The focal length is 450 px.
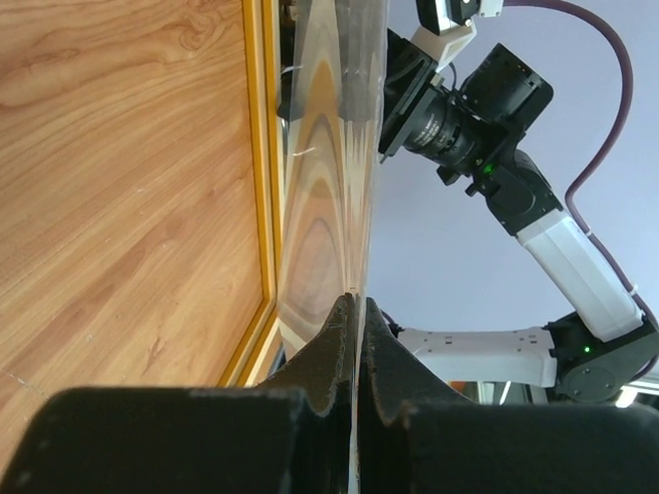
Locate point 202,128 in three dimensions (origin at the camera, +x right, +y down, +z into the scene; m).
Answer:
(-0.080, -0.075, 0.288)

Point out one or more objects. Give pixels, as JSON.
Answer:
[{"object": "pane", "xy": [327, 154]}]

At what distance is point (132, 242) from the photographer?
231 millimetres

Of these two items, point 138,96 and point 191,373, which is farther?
point 191,373

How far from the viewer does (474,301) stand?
891mm

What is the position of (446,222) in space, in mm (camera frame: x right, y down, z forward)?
(218, -45, 815)

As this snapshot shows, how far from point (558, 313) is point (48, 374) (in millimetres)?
910

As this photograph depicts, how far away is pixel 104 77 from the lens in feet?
0.640

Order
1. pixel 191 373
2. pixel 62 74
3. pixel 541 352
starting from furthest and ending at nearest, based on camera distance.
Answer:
pixel 541 352
pixel 191 373
pixel 62 74

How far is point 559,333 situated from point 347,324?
0.498 m

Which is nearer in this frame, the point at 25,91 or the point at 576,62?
the point at 25,91

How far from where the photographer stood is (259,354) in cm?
40.6

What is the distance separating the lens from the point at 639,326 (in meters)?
0.466

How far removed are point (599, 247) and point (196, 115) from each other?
1.363ft

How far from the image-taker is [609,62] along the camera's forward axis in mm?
616

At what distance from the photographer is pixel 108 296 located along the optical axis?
217mm

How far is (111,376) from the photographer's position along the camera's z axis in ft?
0.742

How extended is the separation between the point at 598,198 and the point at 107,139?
2.514 feet
